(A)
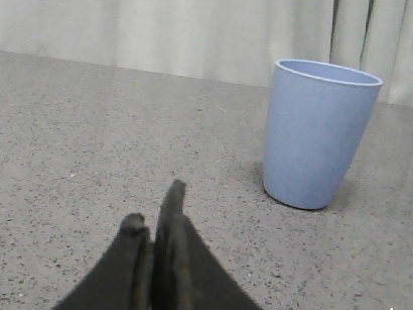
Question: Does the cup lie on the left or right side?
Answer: right

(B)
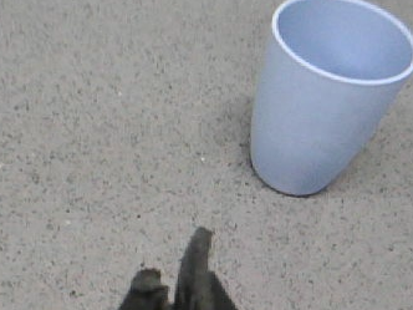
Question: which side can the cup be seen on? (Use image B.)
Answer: right

